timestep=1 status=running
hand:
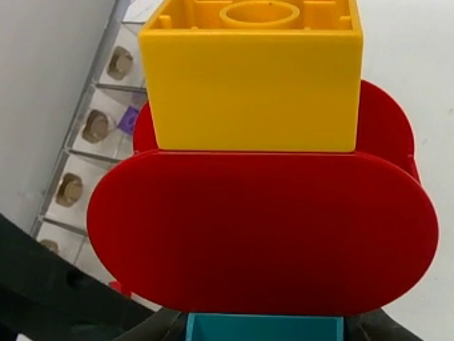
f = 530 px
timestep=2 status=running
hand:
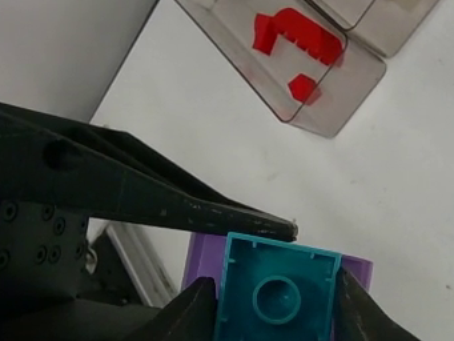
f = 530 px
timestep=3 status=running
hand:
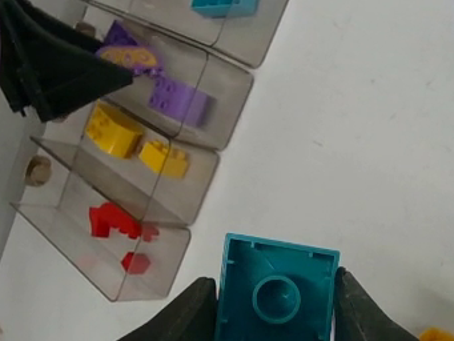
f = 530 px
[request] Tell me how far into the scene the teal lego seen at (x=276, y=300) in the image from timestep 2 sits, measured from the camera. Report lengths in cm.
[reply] 14.2 cm
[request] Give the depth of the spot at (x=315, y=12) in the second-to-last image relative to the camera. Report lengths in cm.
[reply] 46.3 cm
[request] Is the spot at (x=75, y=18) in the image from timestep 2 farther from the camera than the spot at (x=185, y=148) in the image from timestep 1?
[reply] yes
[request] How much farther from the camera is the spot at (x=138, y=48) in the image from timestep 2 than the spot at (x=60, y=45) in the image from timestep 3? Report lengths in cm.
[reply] 21.6 cm
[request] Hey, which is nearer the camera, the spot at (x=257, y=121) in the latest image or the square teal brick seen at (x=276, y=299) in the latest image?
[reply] the square teal brick seen at (x=276, y=299) in the latest image
